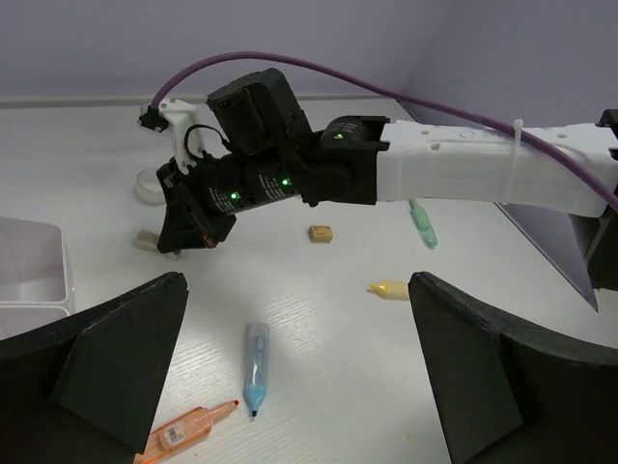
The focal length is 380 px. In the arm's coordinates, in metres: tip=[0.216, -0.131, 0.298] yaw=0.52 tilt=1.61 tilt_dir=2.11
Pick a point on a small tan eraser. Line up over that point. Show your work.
Small tan eraser: pixel (321, 234)
Going straight down, the gripper lands at: (209, 449)
Offset right in the picture ~ 0.111 m
Offset up in the picture ~ 0.293 m
Picture right, in the arm's axes = (cos(yaw), sin(yaw)) = (cos(0.52), sin(0.52)) = (0.868, 0.497)
Picture up, in the arm's axes = (-sin(yaw), cos(yaw)) = (-0.497, 0.868)
Move = offset right * picture right + offset up * picture up = 0.111 * (0.868, 0.497) + 0.293 * (-0.497, 0.868) = (-0.049, 0.309) m
New position = tip + move = (0.216, -0.131) + (-0.049, 0.309) = (0.167, 0.178) m
Distance to move = sqrt((-0.049)**2 + 0.309**2) = 0.313 m
Already lined up (within 0.02 m)? 0.313 >= 0.02, so no
